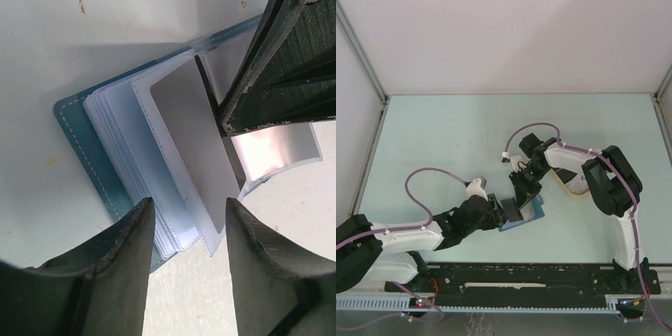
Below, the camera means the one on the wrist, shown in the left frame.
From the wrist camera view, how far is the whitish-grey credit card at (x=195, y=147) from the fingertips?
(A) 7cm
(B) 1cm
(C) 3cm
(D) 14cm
C
